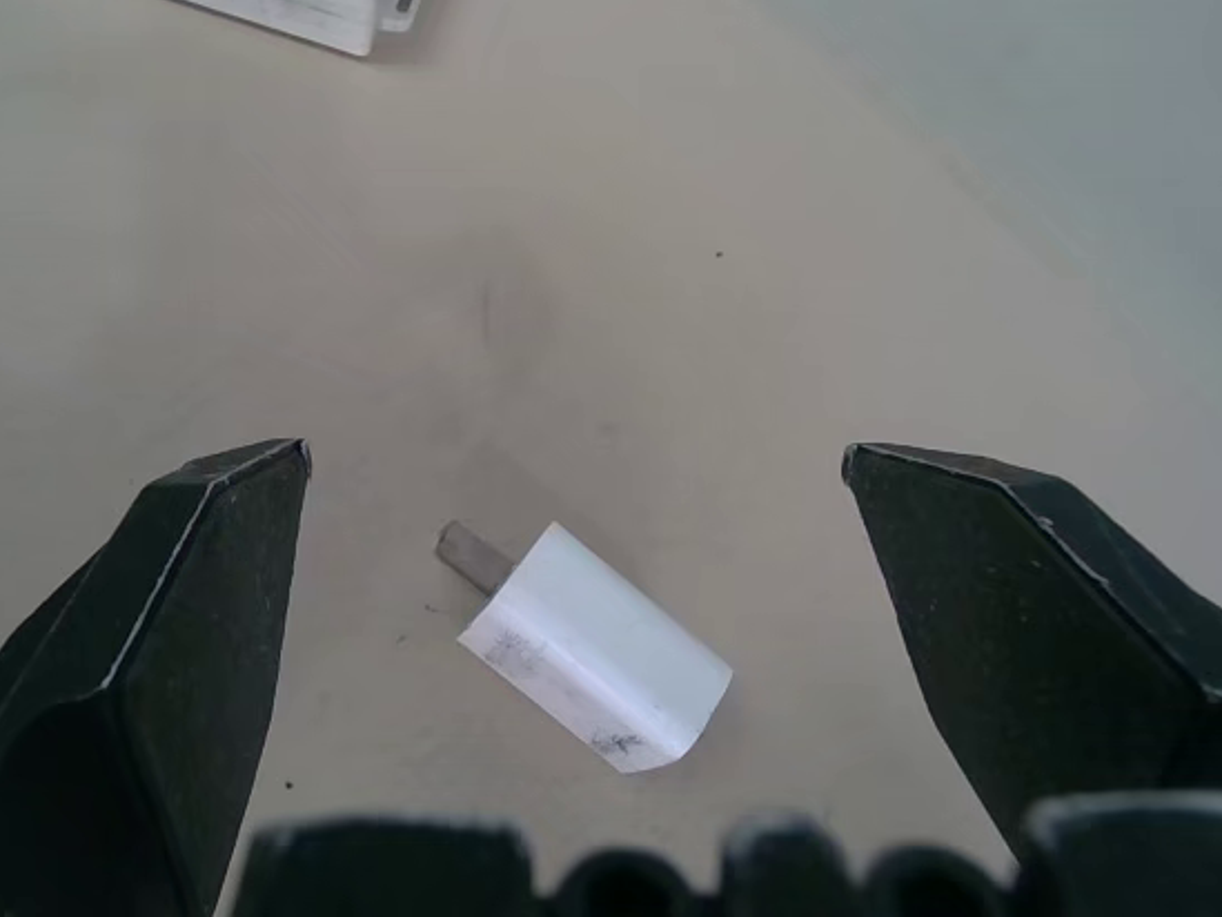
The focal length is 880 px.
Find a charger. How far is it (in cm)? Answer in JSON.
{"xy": [593, 653], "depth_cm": 16.4}
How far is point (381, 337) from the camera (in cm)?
22.0
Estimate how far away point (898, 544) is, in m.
0.092
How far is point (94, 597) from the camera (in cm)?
6.4
